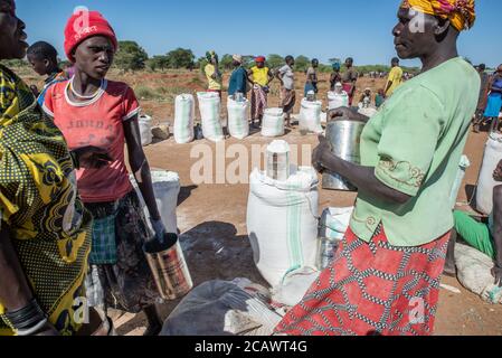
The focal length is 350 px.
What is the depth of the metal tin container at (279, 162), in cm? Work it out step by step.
Endpoints: (278, 139), (278, 180)
True size: about 26.3 cm
Apparent size = 180 - 139 = 41 px
Depth = focal length * true size / apparent size = 350 * 26.3 / 41 = 224.5 cm
